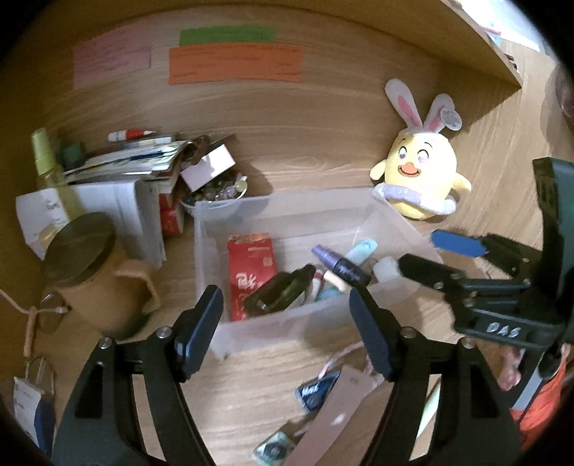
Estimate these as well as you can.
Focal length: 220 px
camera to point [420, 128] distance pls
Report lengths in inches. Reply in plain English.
The depth is 13.3 in.
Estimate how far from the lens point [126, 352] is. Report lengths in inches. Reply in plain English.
About 2.3 in from the camera.
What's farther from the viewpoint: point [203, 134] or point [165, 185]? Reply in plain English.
Point [203, 134], it's more distant.
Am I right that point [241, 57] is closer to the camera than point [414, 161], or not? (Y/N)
Y
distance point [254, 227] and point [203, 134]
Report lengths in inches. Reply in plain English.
It comes to 6.3 in.
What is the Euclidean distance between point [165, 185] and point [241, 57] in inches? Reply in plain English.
About 8.6 in apart.
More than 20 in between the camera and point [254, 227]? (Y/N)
N
